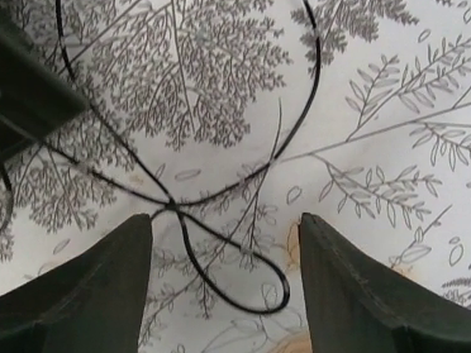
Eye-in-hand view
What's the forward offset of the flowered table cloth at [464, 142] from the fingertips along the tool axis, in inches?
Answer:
About 1.6 in.
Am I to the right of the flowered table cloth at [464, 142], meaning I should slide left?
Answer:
No.
